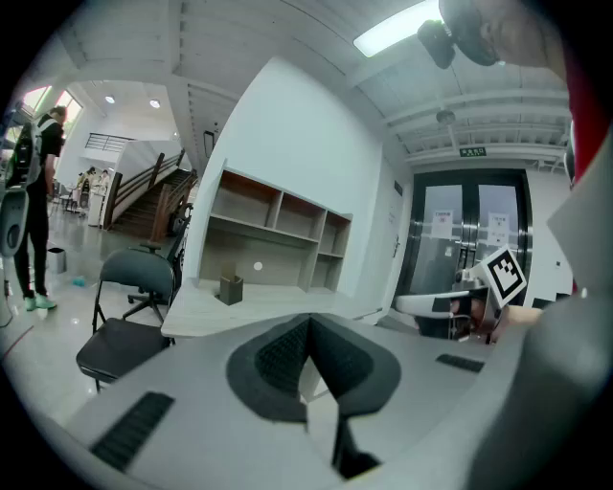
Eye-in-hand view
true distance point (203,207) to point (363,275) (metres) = 1.5
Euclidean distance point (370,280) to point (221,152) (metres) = 1.8
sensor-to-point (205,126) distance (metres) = 2.0
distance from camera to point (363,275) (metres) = 1.5
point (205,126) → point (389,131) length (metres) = 3.2
